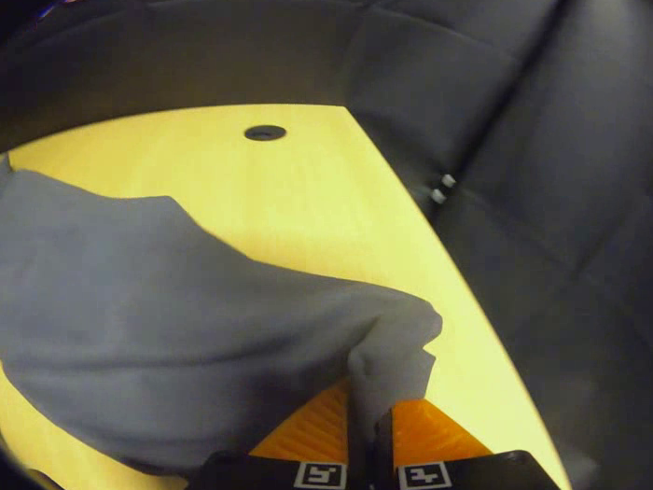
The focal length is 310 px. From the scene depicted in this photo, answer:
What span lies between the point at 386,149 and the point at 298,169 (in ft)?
0.992

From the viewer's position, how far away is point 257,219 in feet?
0.743

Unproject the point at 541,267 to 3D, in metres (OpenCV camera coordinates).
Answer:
(0.357, 0.039, 0.413)

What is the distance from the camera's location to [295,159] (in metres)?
0.304

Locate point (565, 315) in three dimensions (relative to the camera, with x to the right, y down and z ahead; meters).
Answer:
(0.402, 0.135, 0.383)

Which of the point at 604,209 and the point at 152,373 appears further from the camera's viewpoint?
the point at 604,209

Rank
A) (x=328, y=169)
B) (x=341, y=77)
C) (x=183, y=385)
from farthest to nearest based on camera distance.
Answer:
(x=341, y=77) > (x=328, y=169) > (x=183, y=385)

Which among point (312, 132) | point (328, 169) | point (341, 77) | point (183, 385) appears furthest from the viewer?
point (341, 77)

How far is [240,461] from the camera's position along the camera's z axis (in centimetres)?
6.6

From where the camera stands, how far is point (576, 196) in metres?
0.337

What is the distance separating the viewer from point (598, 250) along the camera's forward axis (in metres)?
0.323

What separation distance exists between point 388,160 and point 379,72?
19.8 cm

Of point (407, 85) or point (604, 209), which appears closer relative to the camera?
point (604, 209)

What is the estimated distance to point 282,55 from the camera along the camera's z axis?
36.3 centimetres

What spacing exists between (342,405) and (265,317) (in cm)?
7.0

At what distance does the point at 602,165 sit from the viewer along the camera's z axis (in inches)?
11.27

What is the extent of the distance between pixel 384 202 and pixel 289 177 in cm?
9.2

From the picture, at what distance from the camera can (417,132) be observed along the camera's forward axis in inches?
19.41

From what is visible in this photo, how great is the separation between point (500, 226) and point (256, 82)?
49.0 cm

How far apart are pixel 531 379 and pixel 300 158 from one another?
60.4 centimetres

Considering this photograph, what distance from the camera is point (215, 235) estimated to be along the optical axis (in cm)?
20.8

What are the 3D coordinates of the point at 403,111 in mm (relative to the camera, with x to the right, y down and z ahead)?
(126, -263, 465)

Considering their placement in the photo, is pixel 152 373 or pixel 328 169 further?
pixel 328 169
